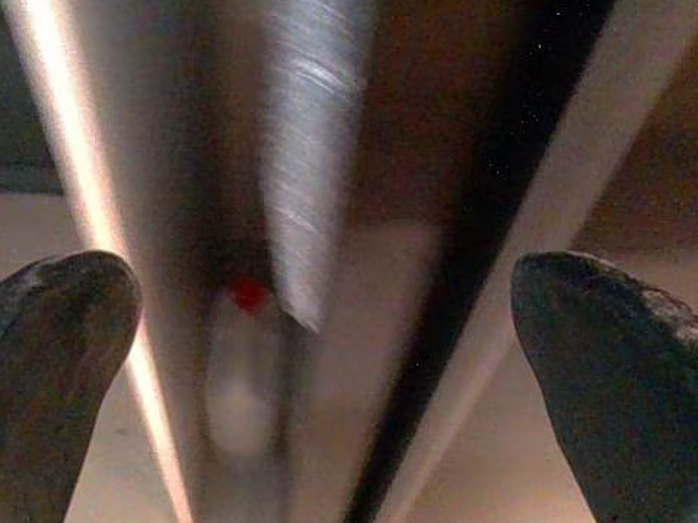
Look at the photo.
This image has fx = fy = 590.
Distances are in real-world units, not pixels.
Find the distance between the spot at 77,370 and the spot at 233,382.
Looks like 65.3cm.
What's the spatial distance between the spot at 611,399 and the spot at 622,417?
Best guess: 0.3cm.
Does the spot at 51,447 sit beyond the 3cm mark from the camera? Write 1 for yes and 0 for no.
1
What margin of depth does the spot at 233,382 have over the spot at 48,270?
63.0cm farther.
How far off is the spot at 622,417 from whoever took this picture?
The spot at 622,417 sits about 7.5cm away.
